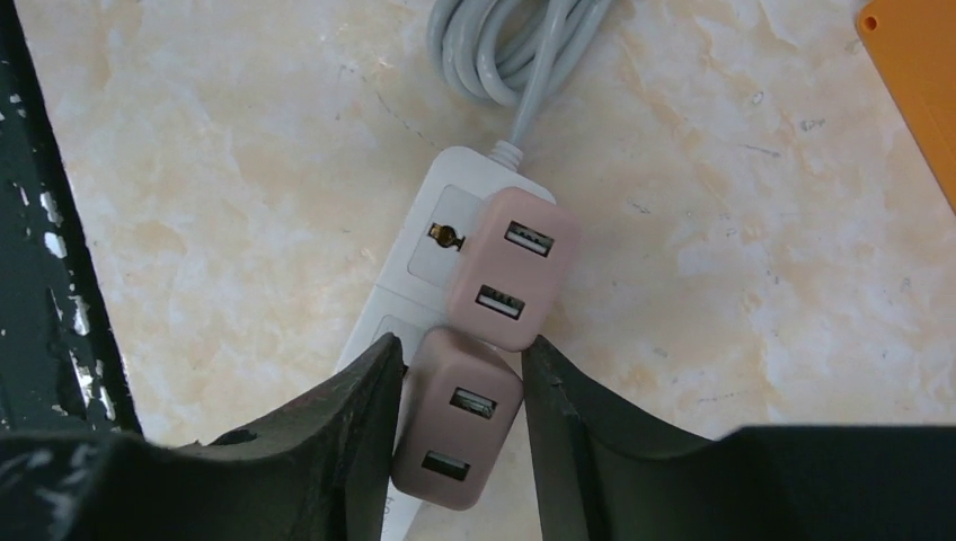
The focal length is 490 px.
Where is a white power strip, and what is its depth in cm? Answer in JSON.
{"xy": [403, 310], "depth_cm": 17.2}
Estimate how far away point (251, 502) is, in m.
0.051
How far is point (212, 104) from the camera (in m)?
0.206
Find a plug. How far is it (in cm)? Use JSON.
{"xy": [466, 393], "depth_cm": 12.5}
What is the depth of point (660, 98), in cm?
20.5
